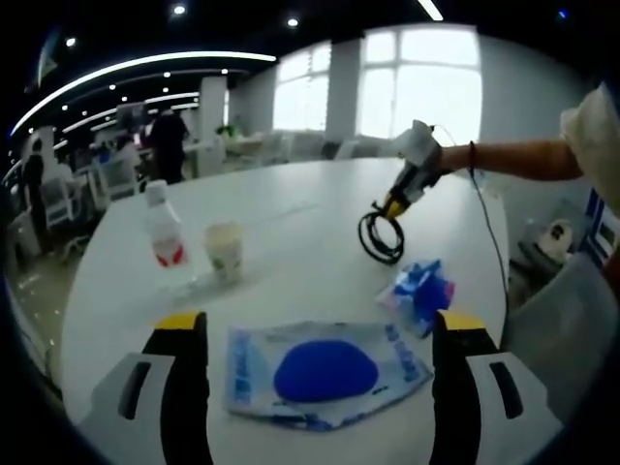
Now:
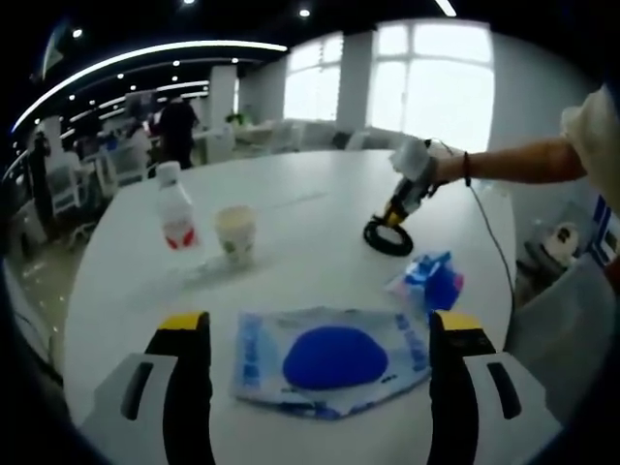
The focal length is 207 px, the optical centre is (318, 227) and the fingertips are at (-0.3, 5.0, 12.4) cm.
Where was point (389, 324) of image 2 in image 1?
[379, 335]
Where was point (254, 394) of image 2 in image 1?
[246, 409]
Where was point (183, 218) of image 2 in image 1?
[172, 236]
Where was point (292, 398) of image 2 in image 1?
[283, 411]
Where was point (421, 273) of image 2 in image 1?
[411, 283]
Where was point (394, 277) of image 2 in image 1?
[384, 288]
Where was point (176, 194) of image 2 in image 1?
[165, 212]
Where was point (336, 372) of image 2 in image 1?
[326, 385]
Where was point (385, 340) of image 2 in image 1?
[374, 352]
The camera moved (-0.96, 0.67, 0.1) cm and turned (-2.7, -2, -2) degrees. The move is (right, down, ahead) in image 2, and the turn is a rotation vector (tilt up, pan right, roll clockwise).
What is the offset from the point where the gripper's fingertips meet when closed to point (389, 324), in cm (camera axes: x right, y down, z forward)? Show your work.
In image 1: (379, 335)
Lens distortion: too large to triangulate
Estimated depth ≈ 22.8 cm
Right of the camera ≈ 9.0 cm
Down from the camera ≈ 12.2 cm
Offset = (right, down, depth) − fingertips = (9.0, 12.2, 22.8) − (-0.3, 5.0, 12.4) = (9.3, 7.2, 10.4) cm
Would closing now pinch that exact spot? no
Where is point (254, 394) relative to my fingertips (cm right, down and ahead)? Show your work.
In image 1: (246, 409)
Lens distortion: too large to triangulate
Estimated depth ≈ 13.5 cm
Right of the camera ≈ -5.8 cm
Down from the camera ≈ 15.3 cm
Offset = (right, down, depth) − fingertips = (-5.8, 15.3, 13.5) − (-0.3, 5.0, 12.4) = (-5.5, 10.3, 1.1) cm
Would closing now pinch that exact spot? no
